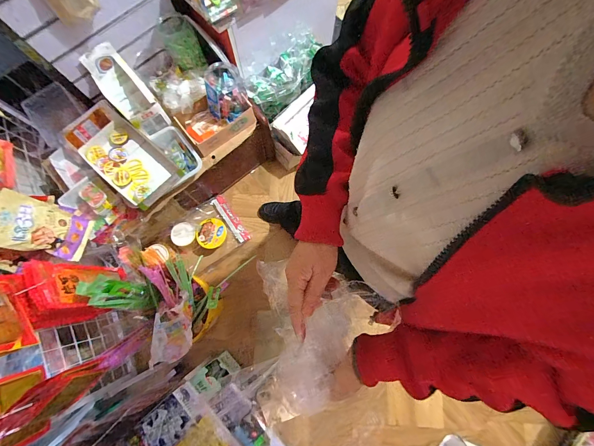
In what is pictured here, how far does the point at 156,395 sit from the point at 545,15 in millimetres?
1123

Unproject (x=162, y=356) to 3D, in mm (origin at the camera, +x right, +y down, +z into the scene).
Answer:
(-425, 418, 891)

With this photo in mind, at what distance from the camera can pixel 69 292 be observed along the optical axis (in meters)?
0.799

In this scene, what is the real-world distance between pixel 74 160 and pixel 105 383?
81.4 cm

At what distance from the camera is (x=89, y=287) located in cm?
76.5

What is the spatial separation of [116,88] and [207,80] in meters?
0.317

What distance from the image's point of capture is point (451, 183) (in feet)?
0.669

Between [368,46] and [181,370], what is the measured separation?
128.9 centimetres

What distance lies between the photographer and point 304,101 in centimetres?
118.6

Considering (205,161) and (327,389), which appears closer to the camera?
(327,389)

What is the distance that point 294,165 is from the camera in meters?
1.319

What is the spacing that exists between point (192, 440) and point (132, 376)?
1.283ft

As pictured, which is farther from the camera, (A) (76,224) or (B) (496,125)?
(A) (76,224)

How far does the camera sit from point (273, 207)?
129.3 centimetres

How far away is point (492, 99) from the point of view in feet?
0.561

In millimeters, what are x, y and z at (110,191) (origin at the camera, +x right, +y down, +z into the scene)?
(-618, -105, 937)

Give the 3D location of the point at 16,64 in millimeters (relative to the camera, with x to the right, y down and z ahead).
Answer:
(-1038, -585, 1048)

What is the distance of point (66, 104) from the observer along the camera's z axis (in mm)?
1184

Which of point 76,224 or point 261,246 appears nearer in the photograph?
point 76,224

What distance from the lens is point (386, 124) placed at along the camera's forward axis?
0.230 m

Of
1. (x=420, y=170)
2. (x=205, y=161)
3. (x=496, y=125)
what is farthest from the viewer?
(x=205, y=161)

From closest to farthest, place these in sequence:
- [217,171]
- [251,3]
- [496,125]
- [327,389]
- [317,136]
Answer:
1. [496,125]
2. [317,136]
3. [327,389]
4. [251,3]
5. [217,171]

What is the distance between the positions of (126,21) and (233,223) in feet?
2.589
